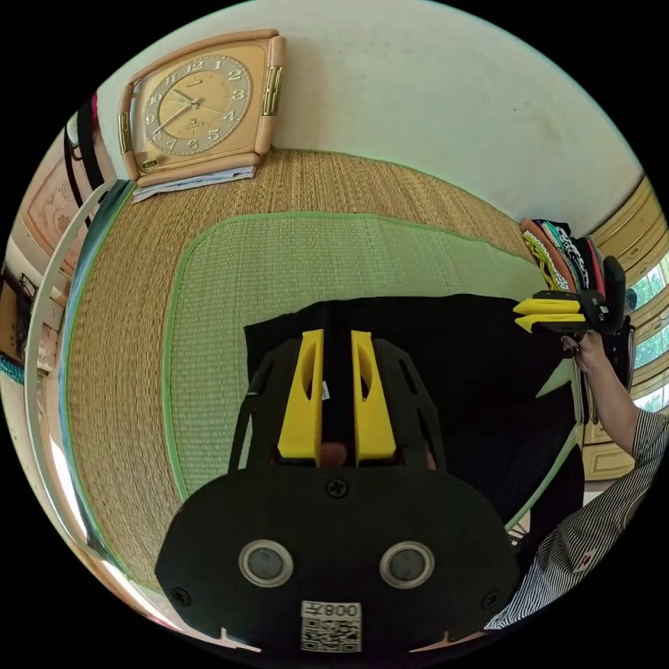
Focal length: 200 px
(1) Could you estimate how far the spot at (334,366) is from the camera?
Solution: That's 23.9 centimetres.
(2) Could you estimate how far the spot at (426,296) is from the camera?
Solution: That's 32.5 centimetres.
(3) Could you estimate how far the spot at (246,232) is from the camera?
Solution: That's 28.2 centimetres.
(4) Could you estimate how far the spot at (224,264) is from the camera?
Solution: That's 25.9 centimetres.
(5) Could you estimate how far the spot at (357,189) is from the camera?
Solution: That's 37.2 centimetres.
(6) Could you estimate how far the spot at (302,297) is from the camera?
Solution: That's 27.1 centimetres.
